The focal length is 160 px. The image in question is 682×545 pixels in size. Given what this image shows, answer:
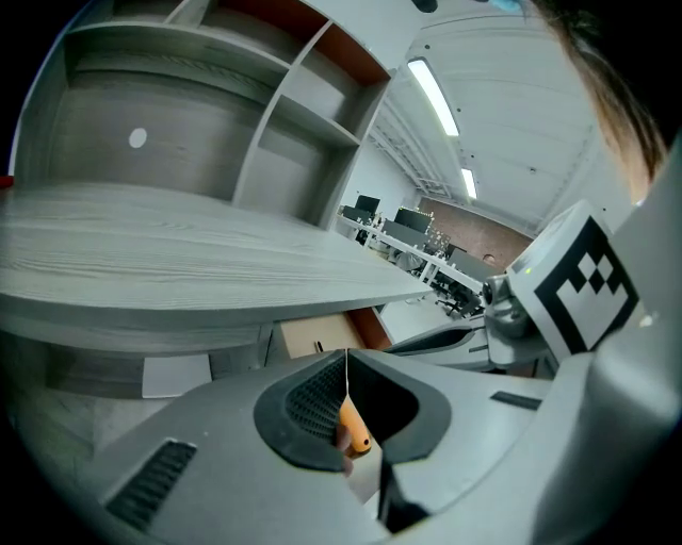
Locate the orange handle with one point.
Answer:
(353, 428)

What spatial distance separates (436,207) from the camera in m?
4.391

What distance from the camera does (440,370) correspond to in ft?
0.215

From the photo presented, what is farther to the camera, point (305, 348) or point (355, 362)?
point (305, 348)

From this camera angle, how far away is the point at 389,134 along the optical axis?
2.736 metres

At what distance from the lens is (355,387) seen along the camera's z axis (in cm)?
9.1

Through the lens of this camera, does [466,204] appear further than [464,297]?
Yes

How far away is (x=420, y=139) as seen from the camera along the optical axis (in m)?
2.411

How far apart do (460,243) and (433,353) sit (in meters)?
5.210

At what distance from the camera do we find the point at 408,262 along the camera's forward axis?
2770 mm

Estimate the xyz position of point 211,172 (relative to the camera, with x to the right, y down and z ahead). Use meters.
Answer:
(-0.333, -0.254, 0.303)

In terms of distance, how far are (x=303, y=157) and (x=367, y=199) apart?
289.4 cm

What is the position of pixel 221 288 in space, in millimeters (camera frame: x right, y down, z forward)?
(-67, 9, 77)

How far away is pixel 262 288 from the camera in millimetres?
95

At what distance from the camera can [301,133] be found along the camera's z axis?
38.0 centimetres

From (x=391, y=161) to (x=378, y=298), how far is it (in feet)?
15.002

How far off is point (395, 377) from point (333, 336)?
20.5 cm

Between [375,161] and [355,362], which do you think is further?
[375,161]
